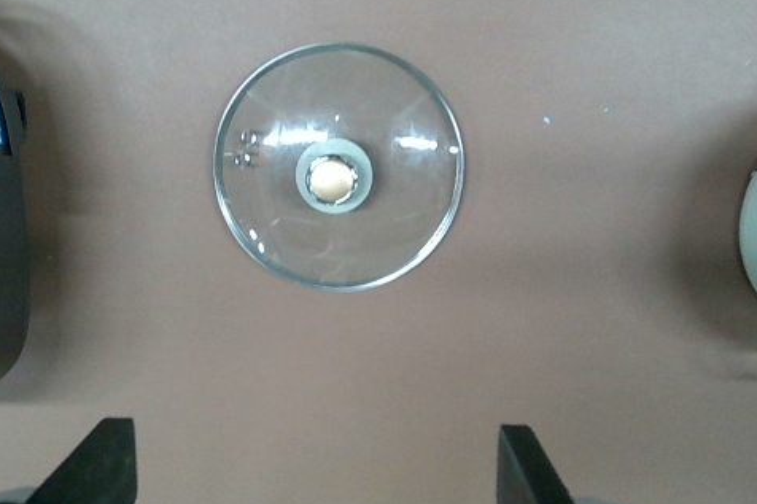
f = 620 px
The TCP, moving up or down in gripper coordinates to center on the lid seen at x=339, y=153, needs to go 4 inches up.
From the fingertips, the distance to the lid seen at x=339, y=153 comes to 16 inches.
